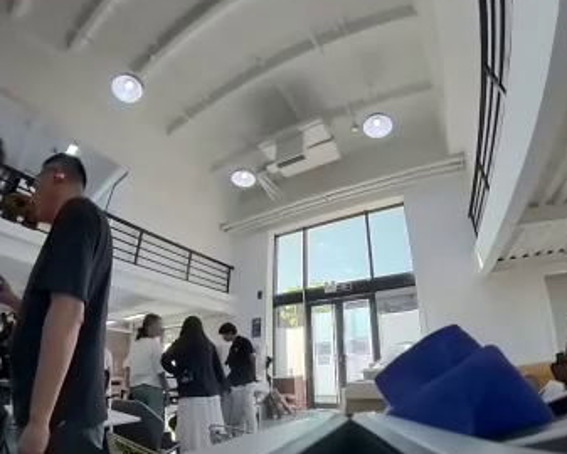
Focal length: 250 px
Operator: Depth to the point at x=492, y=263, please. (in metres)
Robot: 2.984
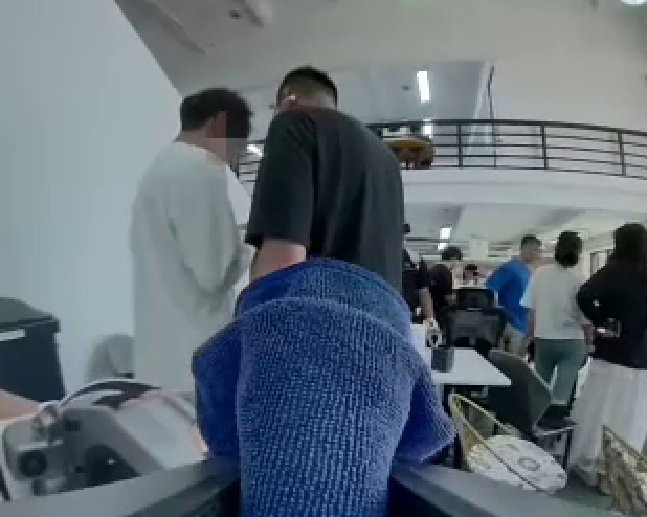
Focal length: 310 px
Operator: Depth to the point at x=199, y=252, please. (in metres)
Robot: 0.791
